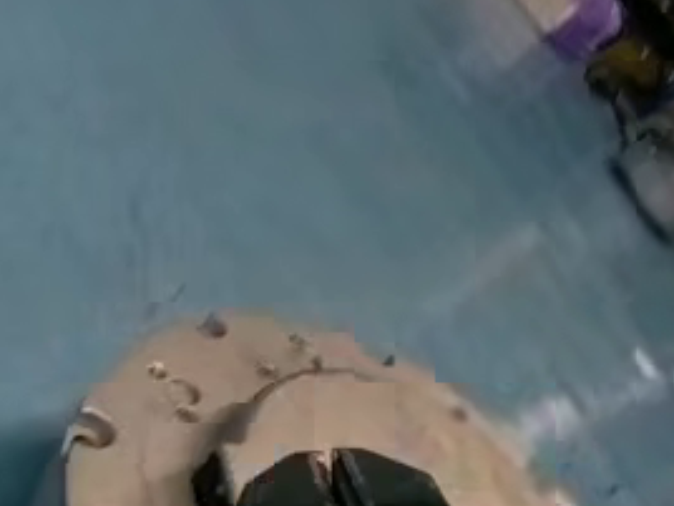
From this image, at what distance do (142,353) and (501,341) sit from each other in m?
0.24

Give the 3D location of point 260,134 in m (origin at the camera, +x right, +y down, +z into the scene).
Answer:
(-0.022, -0.033, 0.281)

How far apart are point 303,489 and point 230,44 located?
0.23 m

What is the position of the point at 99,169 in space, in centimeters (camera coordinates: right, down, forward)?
(-5.0, -1.7, 20.6)

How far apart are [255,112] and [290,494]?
0.21m

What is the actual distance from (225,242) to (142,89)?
1.73 inches

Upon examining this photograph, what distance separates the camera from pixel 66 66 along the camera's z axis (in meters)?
0.22

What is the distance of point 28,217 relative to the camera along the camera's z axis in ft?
0.58

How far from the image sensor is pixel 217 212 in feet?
0.77

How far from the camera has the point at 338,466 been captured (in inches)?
3.85

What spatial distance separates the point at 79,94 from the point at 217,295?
0.176ft

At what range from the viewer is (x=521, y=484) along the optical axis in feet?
0.46

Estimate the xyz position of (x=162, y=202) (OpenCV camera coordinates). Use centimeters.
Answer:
(-3.8, -1.1, 21.8)

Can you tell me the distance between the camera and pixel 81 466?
103mm

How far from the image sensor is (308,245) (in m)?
0.27

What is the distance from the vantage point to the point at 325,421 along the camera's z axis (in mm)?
127

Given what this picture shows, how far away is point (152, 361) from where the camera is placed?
0.398 ft
